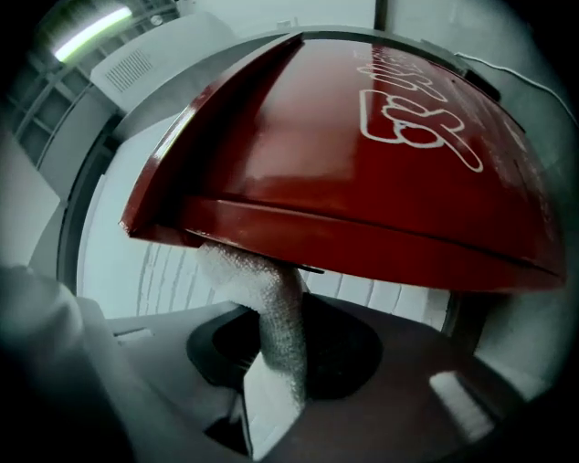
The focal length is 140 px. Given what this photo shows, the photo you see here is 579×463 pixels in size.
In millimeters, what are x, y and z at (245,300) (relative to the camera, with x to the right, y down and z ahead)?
(-21, 34, 61)

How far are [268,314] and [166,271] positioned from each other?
44.0 centimetres

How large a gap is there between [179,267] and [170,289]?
0.08 m

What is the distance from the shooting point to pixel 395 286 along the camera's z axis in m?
0.23

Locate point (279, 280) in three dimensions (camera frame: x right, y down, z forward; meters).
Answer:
(-0.004, 0.022, 0.060)

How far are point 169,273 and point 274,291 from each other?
0.43 meters

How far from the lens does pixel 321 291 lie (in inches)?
9.87

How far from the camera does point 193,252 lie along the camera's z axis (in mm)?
313

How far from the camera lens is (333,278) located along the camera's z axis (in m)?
0.25

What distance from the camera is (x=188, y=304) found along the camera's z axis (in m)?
0.28

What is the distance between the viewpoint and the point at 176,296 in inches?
11.59

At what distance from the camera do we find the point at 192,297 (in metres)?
0.29

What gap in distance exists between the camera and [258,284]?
2.36 inches

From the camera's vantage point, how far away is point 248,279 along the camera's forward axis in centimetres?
6.1

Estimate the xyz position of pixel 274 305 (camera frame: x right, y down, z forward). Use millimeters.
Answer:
(-7, 34, 59)
